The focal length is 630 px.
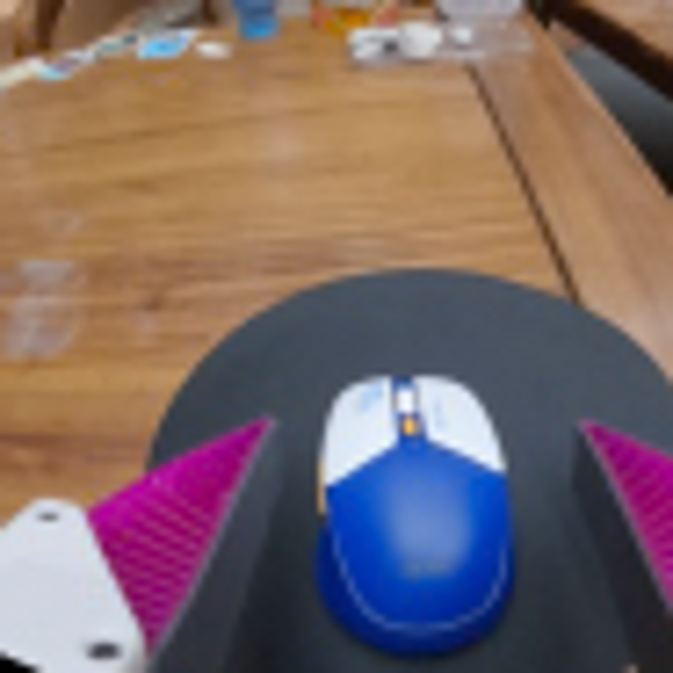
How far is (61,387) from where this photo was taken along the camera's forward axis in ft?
0.919

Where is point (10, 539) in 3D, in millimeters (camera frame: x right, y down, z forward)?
(-60, 40, 100)

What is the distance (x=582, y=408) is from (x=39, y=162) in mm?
396

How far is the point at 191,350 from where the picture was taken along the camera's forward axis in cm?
28.9

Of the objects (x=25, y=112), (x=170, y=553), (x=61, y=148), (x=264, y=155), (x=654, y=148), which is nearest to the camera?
(x=170, y=553)

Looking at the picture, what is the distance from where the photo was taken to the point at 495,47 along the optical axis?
0.458 meters

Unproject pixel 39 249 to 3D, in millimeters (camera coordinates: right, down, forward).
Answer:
(-181, -44, 351)

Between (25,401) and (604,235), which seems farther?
(604,235)

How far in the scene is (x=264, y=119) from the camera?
42.4 cm

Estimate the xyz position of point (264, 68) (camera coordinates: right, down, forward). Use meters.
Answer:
(-0.063, -0.214, 0.482)

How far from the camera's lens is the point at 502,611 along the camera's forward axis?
0.187 meters

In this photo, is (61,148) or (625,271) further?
(61,148)

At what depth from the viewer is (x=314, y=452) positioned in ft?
0.802

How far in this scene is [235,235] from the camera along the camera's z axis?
0.341m

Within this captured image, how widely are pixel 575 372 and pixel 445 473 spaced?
0.307ft

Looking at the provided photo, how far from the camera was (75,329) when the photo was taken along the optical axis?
11.98 inches

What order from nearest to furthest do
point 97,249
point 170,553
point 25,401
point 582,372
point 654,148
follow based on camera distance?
point 170,553, point 582,372, point 25,401, point 97,249, point 654,148

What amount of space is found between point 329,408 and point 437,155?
0.635 feet

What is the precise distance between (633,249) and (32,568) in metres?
0.300

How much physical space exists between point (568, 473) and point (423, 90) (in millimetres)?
315

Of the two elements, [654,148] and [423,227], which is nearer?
[423,227]

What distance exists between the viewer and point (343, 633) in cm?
19.6

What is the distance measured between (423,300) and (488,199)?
90 millimetres
